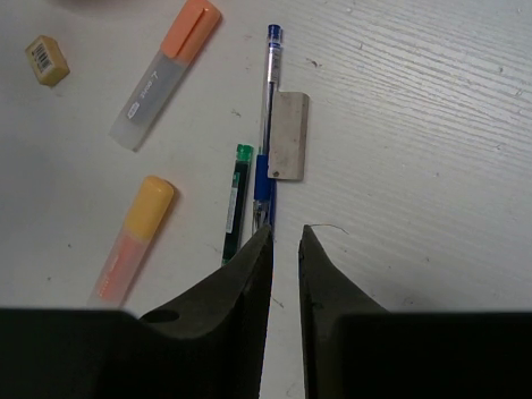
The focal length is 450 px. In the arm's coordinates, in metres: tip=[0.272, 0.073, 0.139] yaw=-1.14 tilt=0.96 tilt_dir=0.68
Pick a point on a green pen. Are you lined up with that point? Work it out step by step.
Green pen: pixel (237, 202)
Where the gripper would land, going straight down: (365, 219)
Offset right in the picture ≈ -0.084 m
Offset up in the picture ≈ 0.010 m
Picture right, in the arm's axes = (cos(yaw), sin(yaw)) = (cos(-1.14), sin(-1.14)) = (0.418, -0.909)
Picture up, in the arm's axes = (-sin(yaw), cos(yaw)) = (0.909, 0.418)
Move = offset right × picture right + offset up × picture up = -0.084 × (0.418, -0.909) + 0.010 × (0.909, 0.418) = (-0.026, 0.081) m
Goal = tip + move = (0.272, 0.073) + (-0.026, 0.081) = (0.246, 0.154) m
Distance to move = √((-0.026)² + 0.081²) = 0.085 m
Lined up (within 0.02 m)? 0.085 ≥ 0.02, so no
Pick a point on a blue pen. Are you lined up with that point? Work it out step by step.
Blue pen: pixel (264, 187)
Where the gripper would land, going straight down: (365, 219)
Offset right in the picture ≈ -0.064 m
Offset up in the picture ≈ 0.019 m
Picture right, in the arm's axes = (cos(yaw), sin(yaw)) = (cos(-1.14), sin(-1.14)) = (0.418, -0.909)
Picture up, in the arm's axes = (-sin(yaw), cos(yaw)) = (0.909, 0.418)
Move = offset right × picture right + offset up × picture up = -0.064 × (0.418, -0.909) + 0.019 × (0.909, 0.418) = (-0.009, 0.066) m
Goal = tip + move = (0.272, 0.073) + (-0.009, 0.066) = (0.263, 0.139) m
Distance to move = √((-0.009)² + 0.066²) = 0.067 m
Lined up (within 0.02 m)? 0.067 ≥ 0.02, so no
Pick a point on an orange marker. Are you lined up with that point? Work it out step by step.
Orange marker: pixel (146, 213)
Where the gripper would land, going straight down: (365, 219)
Offset right in the picture ≈ -0.149 m
Offset up in the picture ≈ 0.001 m
Picture right, in the arm's axes = (cos(yaw), sin(yaw)) = (cos(-1.14), sin(-1.14)) = (0.418, -0.909)
Picture up, in the arm's axes = (-sin(yaw), cos(yaw)) = (0.909, 0.418)
Move = offset right × picture right + offset up × picture up = -0.149 × (0.418, -0.909) + 0.001 × (0.909, 0.418) = (-0.061, 0.136) m
Goal = tip + move = (0.272, 0.073) + (-0.061, 0.136) = (0.211, 0.209) m
Distance to move = √((-0.061)² + 0.136²) = 0.149 m
Lined up (within 0.02 m)? 0.149 ≥ 0.02, so no
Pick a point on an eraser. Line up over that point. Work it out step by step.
Eraser: pixel (48, 62)
Where the gripper would land, going straight down: (365, 219)
Offset right in the picture ≈ -0.245 m
Offset up in the picture ≈ 0.116 m
Picture right, in the arm's axes = (cos(yaw), sin(yaw)) = (cos(-1.14), sin(-1.14)) = (0.418, -0.909)
Picture up, in the arm's axes = (-sin(yaw), cos(yaw)) = (0.909, 0.418)
Move = offset right × picture right + offset up × picture up = -0.245 × (0.418, -0.909) + 0.116 × (0.909, 0.418) = (0.003, 0.271) m
Goal = tip + move = (0.272, 0.073) + (0.003, 0.271) = (0.275, 0.344) m
Distance to move = √(0.003² + 0.271²) = 0.271 m
Already lined up (within 0.02 m)? 0.271 ≥ 0.02, so no
